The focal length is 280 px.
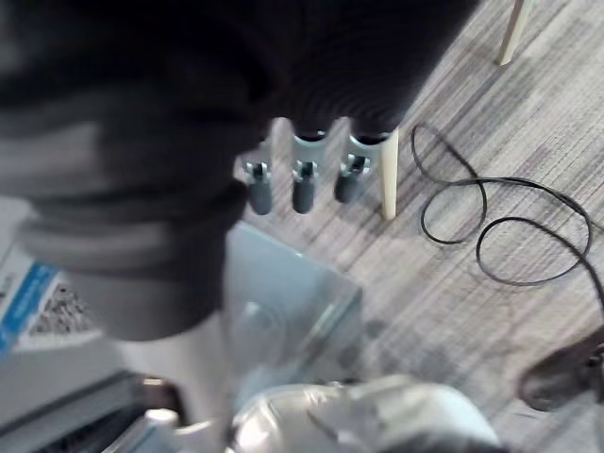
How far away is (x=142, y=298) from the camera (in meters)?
0.07

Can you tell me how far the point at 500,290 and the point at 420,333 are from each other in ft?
0.51

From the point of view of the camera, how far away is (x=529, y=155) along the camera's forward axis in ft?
1.63

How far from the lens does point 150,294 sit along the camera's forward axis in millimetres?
66

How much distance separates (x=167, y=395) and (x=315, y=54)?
0.11m

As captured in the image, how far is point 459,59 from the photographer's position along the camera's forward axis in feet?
1.85

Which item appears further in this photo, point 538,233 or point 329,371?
point 329,371

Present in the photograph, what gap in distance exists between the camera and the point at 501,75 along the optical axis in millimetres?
531

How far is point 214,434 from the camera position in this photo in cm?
12.0

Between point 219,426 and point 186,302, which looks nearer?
point 186,302

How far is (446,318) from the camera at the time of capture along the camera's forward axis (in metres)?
0.51

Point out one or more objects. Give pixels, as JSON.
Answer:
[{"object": "pale chair leg", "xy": [389, 179]}]

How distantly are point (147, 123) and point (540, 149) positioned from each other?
2.156 ft

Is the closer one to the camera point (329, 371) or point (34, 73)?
point (34, 73)

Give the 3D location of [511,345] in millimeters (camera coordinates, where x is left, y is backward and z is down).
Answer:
(-365, -473, 180)

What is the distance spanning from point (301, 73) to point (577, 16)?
30.70 inches

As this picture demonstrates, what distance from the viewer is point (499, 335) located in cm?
48.0

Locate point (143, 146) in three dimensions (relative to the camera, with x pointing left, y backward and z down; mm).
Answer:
(22, -41, -13)
